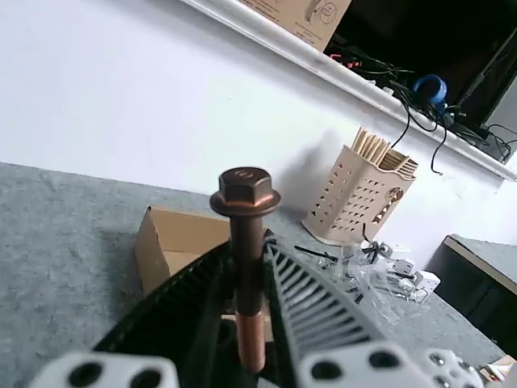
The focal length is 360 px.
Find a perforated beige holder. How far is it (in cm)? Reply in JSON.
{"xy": [359, 194], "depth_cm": 59.5}
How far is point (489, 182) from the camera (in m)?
1.100
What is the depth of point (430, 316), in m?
0.545
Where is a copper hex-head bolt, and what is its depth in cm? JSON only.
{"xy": [246, 197], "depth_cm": 10.6}
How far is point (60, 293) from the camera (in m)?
0.279
